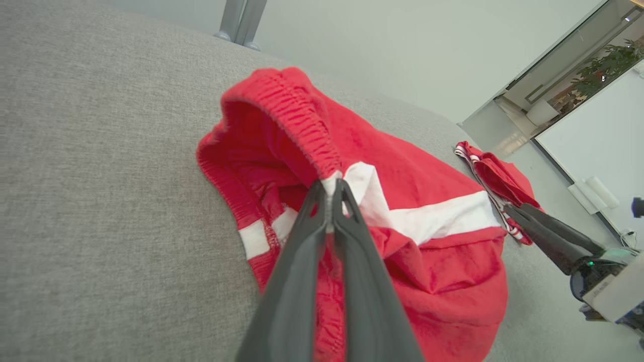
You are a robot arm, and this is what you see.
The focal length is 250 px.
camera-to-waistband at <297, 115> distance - 4 inches.
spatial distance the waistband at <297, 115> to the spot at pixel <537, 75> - 186 inches.
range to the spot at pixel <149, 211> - 5 inches.
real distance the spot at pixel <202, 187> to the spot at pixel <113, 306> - 3 inches.
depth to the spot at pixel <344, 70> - 28 inches.
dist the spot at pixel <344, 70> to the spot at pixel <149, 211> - 27 inches.
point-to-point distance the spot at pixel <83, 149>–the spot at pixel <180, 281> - 4 inches.
